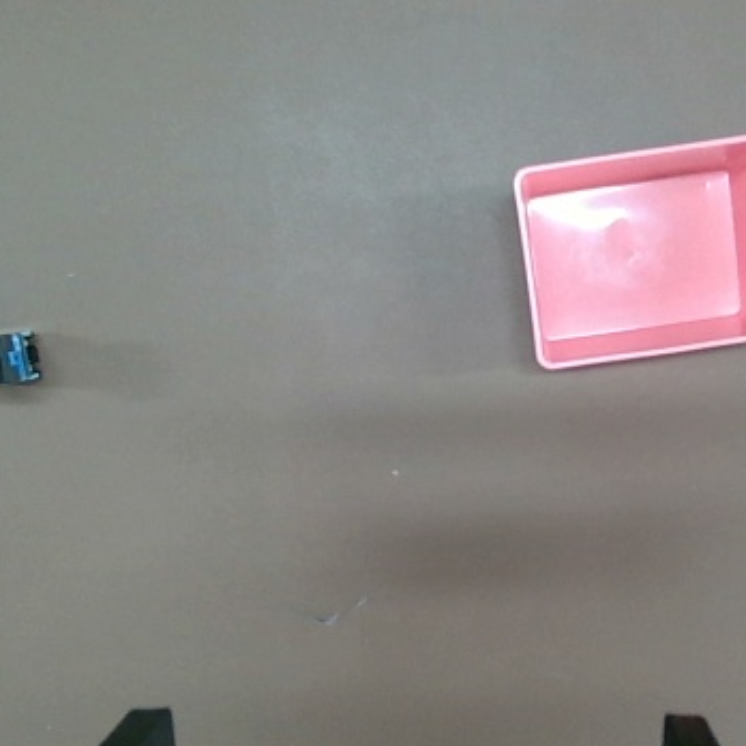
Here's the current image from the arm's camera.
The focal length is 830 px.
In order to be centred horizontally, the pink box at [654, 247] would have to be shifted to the left.
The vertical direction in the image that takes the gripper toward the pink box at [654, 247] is up.
